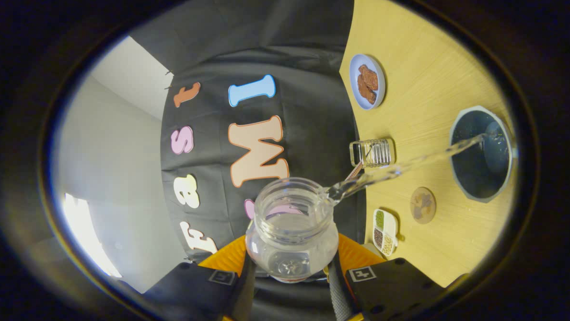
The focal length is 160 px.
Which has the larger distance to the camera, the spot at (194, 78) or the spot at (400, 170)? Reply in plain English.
The spot at (194, 78) lies farther out.

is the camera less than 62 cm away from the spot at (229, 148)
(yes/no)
No.

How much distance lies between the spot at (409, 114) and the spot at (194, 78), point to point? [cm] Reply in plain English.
Somewhere around 152.8 cm.

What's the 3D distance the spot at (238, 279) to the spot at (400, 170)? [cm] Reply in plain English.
It's about 38.7 cm.

